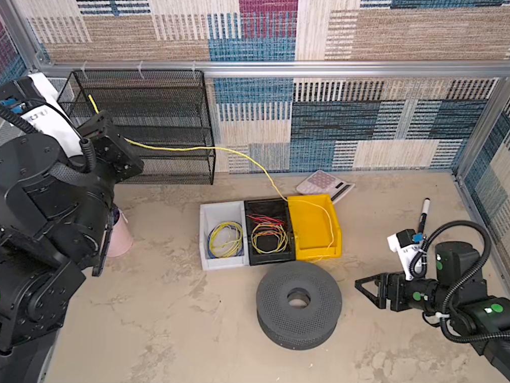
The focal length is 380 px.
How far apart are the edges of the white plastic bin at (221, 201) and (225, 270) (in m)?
0.198
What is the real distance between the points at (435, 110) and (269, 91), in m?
0.491
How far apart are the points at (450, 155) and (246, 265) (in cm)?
77.2
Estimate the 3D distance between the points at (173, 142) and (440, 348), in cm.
91.5
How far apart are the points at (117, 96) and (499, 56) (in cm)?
101.9
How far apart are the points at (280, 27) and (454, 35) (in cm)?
43.1
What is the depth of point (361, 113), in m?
1.119
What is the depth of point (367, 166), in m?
1.287
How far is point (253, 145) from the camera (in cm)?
119.7
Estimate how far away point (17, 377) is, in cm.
34.3
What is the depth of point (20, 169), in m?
0.302
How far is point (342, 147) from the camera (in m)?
1.213
